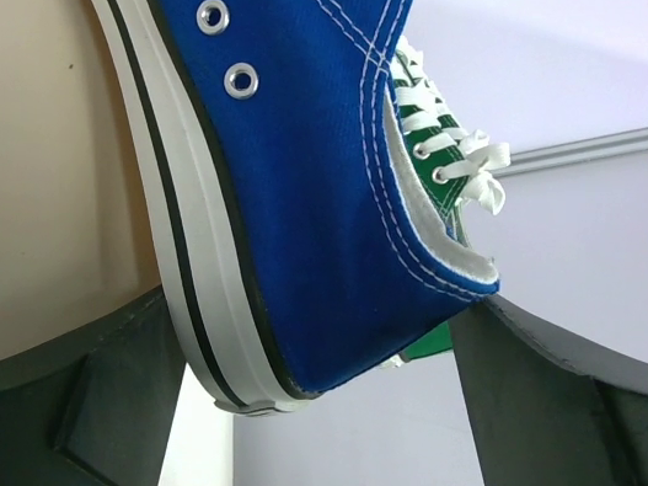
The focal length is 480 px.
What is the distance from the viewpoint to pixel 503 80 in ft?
2.10

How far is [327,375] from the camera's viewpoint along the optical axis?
0.12 metres

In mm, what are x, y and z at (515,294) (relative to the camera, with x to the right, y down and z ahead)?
(313, 84, 791)

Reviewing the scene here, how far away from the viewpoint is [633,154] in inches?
30.07

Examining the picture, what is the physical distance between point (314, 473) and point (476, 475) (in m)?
0.28

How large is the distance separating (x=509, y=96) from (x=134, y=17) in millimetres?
662

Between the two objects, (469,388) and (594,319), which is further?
(594,319)

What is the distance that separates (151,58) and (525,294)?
0.78m

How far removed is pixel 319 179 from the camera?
0.345 feet

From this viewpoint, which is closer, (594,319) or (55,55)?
(55,55)

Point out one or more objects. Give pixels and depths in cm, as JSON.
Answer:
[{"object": "placed blue shoe", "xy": [310, 174], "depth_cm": 10.5}]

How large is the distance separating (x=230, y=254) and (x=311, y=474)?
857mm

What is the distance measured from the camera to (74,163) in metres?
0.13

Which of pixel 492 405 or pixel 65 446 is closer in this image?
pixel 65 446

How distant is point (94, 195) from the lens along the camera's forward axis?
5.12 inches

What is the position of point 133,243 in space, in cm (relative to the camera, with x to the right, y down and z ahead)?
(-5.4, 0.0, 13.6)

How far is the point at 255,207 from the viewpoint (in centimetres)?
10.8

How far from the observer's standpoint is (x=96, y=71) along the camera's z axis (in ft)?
0.42
